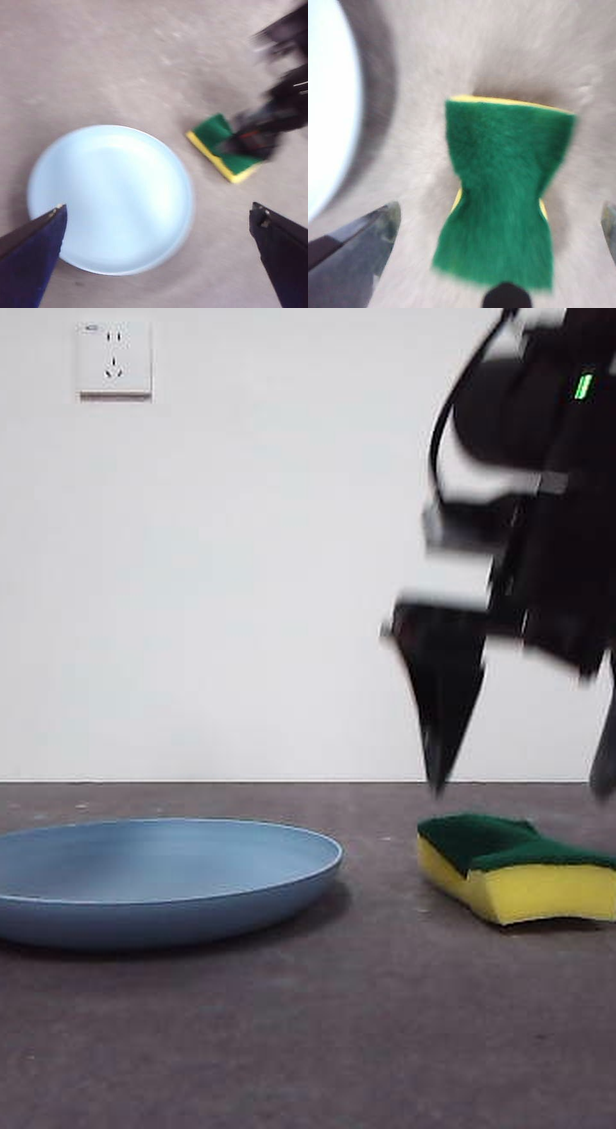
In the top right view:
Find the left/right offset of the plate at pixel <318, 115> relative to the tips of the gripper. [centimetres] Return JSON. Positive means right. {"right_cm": -11.2}
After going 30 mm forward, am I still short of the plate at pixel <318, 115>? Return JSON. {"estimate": true}
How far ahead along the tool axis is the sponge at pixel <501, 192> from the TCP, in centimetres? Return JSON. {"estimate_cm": 1.7}
